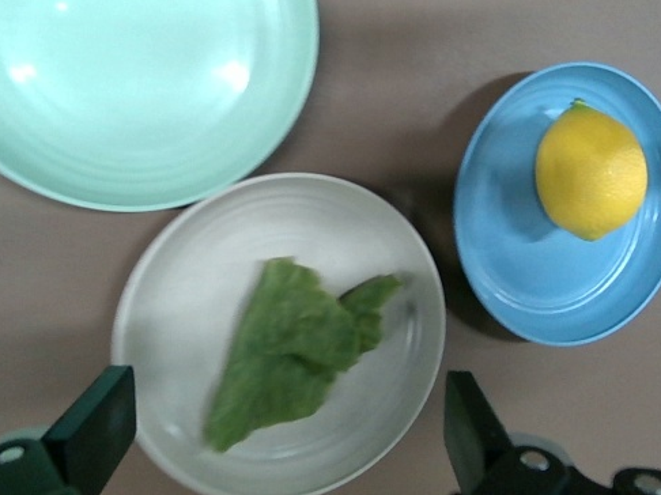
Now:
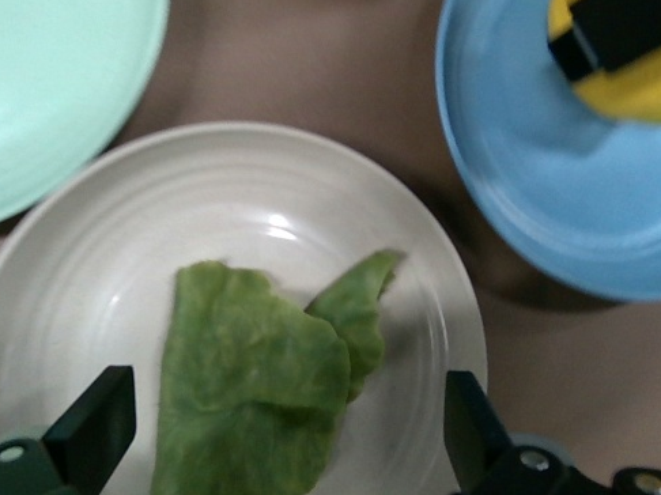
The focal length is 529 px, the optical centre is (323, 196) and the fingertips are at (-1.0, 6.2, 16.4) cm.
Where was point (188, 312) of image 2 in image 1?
[268, 289]
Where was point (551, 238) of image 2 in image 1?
[497, 290]
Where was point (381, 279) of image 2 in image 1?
[389, 293]
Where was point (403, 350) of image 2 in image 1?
[389, 340]
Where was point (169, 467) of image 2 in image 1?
[233, 383]
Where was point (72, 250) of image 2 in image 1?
[202, 233]
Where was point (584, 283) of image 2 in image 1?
[508, 322]
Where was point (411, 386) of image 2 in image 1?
[387, 364]
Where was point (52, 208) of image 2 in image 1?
[202, 208]
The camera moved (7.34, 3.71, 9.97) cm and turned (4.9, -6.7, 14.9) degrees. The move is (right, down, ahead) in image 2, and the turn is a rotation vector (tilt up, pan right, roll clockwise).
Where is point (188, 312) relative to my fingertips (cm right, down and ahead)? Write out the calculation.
Same point in image 1: (268, 289)
Lens distortion: small
Without the rotation = (268, 289) rotated by (-4.9, 6.7, -14.9) degrees = (361, 339)
Parallax in x = 361 − 188 = 173 px
Pixels from centre = 361 − 323 = 38 px
Depth = (focal length × move right − pixels from centre × move ahead) / parallax = (529 × 7.34 − 38 × 9.97) / 173 = (3882.86 − 378.86) / 173 = 3504 / 173 = 20.3 cm
Right of the camera = (x − centre x) × depth / focal length = (188 − 323) × 20.3 / 529 = -5.2 cm
Down from the camera = (y − centre y) × depth / focal length = (312 − 196) × 20.3 / 529 = 4.5 cm
Offset = (right, down, depth) − fingertips = (-5.2, 4.5, 20.3) − (-1.0, 6.2, 16.4) = (-4.2, -1.7, 3.9) cm
Between the fingers? no
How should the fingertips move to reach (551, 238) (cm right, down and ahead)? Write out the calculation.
Same point in image 1: (497, 290)
Lens distortion: small
Without the rotation = (497, 290) rotated by (-4.9, 6.7, -14.9) degrees = (597, 283)
Parallax in x = 597 − 551 = 46 px
Pixels from centre = 597 − 323 = 274 px
Depth = (focal length × move right − pixels from centre × move ahead) / parallax = (529 × 7.34 − 274 × 9.97) / 46 = (3882.86 − 2731.78) / 46 = 1151.08 / 46 = 25.0 cm
Right of the camera = (x − centre x) × depth / focal length = (551 − 323) × 25.0 / 529 = 10.8 cm
Down from the camera = (y − centre y) × depth / focal length = (238 − 196) × 25.0 / 529 = 2.0 cm
Offset = (right, down, depth) − fingertips = (10.8, 2.0, 25.0) − (-1.0, 6.2, 16.4) = (11.8, -4.2, 8.6) cm
Between the fingers? no
